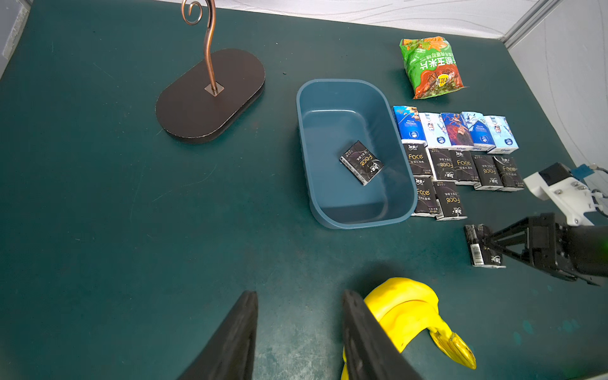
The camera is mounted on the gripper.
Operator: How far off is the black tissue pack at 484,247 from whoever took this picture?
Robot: 35 centimeters
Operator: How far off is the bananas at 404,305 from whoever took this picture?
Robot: 26 centimeters
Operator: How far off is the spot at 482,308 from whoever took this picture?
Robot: 33 centimeters
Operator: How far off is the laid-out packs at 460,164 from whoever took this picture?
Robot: 39 centimeters
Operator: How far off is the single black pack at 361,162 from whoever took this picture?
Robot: 37 centimeters
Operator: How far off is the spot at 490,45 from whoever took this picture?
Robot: 59 centimeters
